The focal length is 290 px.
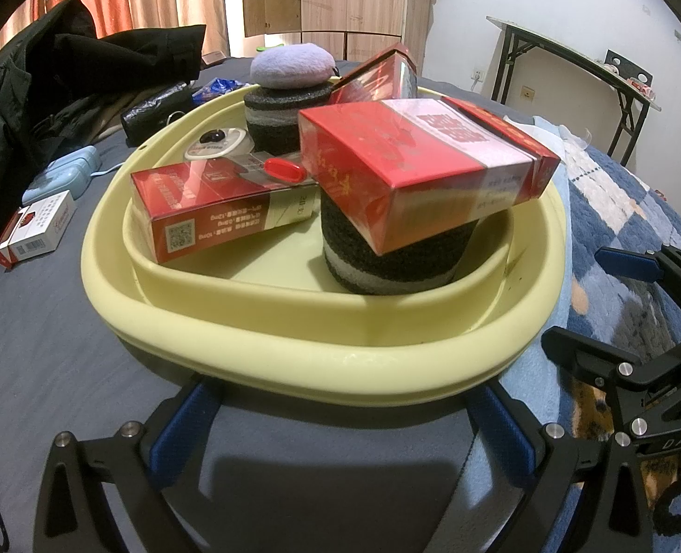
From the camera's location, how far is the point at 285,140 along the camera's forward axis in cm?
17.5

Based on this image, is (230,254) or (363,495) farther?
(230,254)

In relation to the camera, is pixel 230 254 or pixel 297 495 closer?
pixel 297 495

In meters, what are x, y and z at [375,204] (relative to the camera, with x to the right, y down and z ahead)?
(0.008, -0.017, 0.067)

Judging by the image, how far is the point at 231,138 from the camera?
7.00 inches

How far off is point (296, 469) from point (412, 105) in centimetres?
14.4

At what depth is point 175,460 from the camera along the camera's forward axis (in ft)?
0.209

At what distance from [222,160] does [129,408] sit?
0.441 feet

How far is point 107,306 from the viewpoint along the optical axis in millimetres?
81

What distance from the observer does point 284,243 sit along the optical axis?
146 mm

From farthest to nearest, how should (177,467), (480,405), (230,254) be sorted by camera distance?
(230,254)
(480,405)
(177,467)

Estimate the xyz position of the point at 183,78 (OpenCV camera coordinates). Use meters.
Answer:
(-0.211, -0.271, 0.275)

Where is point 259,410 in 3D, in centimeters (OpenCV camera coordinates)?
(-3.1, 5.1, 9.8)

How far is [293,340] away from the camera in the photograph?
76mm

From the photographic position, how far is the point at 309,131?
0.276 ft

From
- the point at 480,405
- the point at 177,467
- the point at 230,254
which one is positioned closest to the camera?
the point at 177,467

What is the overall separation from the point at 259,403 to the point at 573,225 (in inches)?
9.06

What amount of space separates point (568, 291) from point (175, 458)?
199mm

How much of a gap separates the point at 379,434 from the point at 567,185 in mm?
253

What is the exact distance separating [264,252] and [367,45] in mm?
1817

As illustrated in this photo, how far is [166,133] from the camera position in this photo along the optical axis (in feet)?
0.572

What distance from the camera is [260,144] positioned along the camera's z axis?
0.592 ft

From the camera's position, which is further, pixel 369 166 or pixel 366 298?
pixel 366 298
